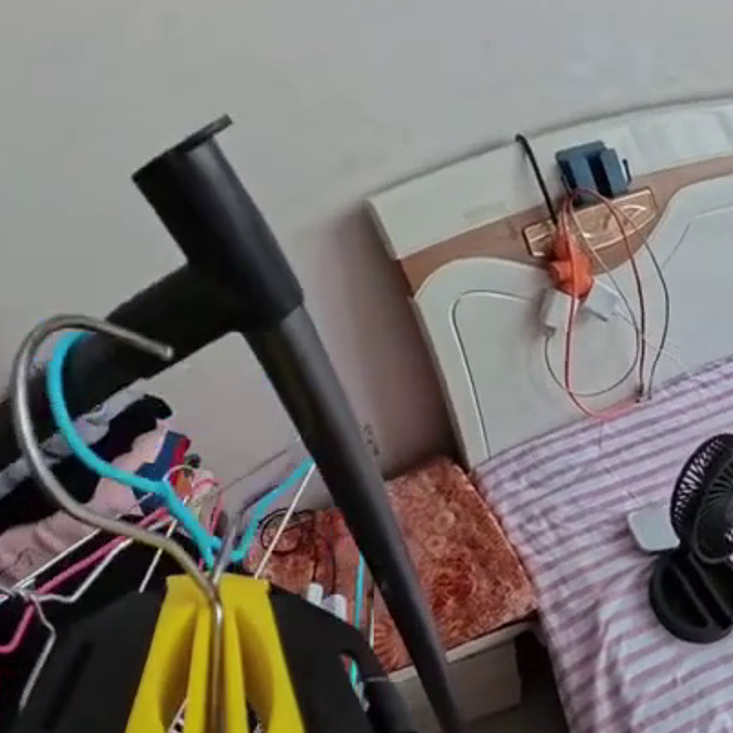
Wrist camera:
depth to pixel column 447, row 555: 83.2 cm.
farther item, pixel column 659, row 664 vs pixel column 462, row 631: Pixel column 462, row 631.
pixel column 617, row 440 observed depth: 93.8 cm.
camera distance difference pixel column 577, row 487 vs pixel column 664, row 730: 35.6 cm.
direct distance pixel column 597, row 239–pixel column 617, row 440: 35.2 cm.
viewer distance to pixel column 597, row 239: 86.9 cm.
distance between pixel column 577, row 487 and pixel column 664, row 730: 42.8 cm.
